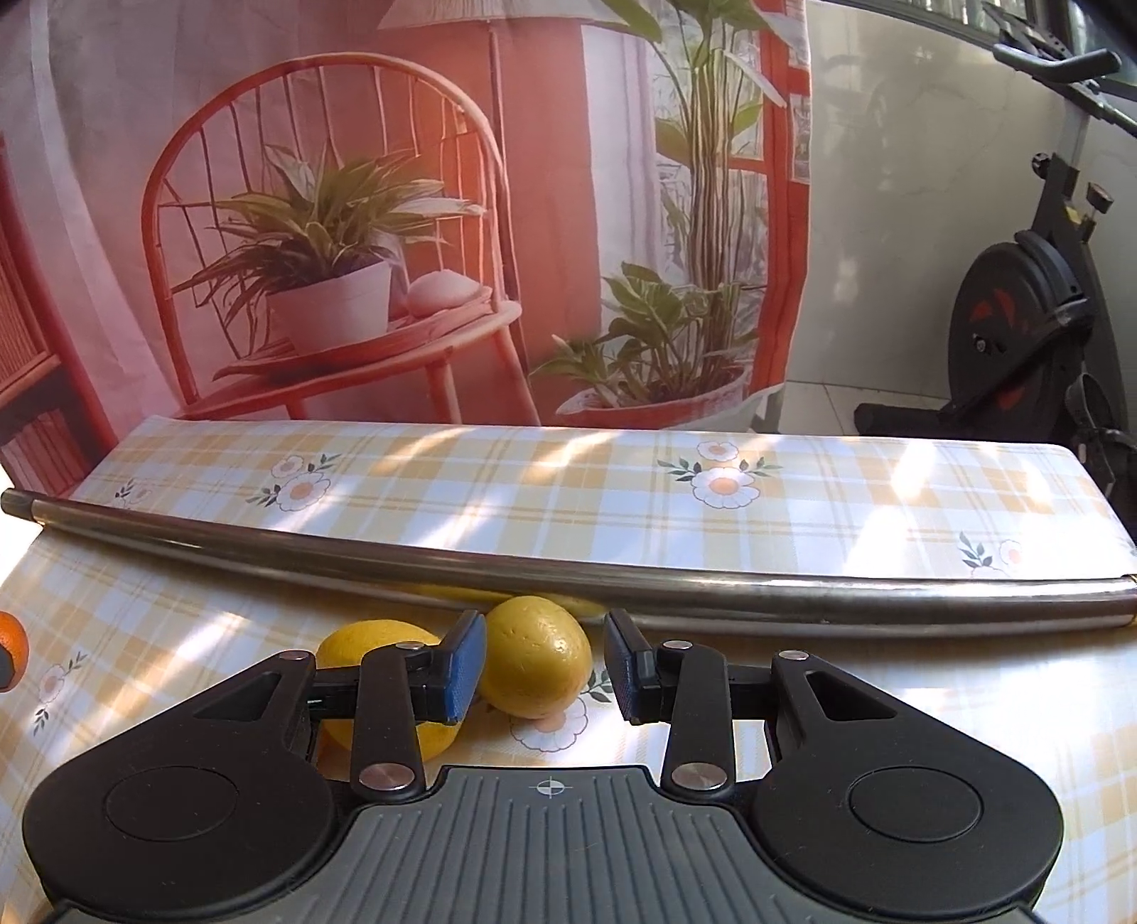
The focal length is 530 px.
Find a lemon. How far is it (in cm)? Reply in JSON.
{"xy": [539, 652], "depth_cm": 18.3}
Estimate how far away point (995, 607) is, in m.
0.17
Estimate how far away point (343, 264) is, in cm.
50.7
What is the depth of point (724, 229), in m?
0.66
